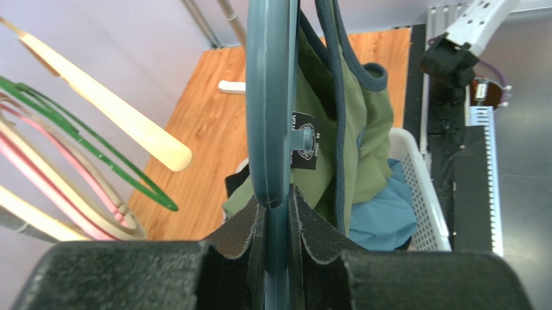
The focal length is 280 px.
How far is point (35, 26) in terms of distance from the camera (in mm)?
582

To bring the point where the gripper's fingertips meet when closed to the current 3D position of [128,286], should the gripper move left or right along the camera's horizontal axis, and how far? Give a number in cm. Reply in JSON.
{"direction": "left", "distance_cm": 1.6}

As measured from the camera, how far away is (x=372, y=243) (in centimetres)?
42.4

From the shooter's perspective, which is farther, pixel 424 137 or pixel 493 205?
pixel 424 137

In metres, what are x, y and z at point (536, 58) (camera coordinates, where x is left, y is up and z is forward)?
(-0.542, 0.211, 0.587)

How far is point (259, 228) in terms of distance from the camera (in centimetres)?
8.9

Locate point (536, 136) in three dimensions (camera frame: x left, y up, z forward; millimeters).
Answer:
(-476, 40, 515)

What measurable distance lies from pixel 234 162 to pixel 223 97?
25.8 cm

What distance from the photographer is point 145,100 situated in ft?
2.736

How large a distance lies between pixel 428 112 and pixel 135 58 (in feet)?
2.569

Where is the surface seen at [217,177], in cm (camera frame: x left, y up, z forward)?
(16.2, -5.1, 73.1)

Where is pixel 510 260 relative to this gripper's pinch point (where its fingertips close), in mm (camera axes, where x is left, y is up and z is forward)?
(-367, -145, 291)

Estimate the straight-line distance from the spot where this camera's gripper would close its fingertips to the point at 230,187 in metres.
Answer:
0.391

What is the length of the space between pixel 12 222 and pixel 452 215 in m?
0.647

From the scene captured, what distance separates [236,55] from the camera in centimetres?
96.2

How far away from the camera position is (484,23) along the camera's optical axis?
46.1 centimetres

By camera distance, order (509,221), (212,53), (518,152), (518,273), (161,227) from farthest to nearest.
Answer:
1. (212,53)
2. (161,227)
3. (518,152)
4. (509,221)
5. (518,273)

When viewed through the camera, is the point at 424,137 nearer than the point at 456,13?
Yes

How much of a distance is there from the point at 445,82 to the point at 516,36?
0.952 feet

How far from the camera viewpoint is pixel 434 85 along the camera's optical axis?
0.574 meters

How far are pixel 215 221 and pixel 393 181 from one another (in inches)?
16.16

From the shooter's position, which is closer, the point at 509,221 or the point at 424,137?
the point at 509,221

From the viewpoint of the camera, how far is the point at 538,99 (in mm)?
545

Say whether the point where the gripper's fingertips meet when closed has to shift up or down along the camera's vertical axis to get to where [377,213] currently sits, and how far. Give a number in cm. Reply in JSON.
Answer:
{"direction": "down", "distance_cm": 6.6}

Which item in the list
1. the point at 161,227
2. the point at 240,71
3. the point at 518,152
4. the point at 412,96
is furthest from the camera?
the point at 240,71

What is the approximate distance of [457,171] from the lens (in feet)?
1.743

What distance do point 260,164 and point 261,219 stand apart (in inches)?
0.84
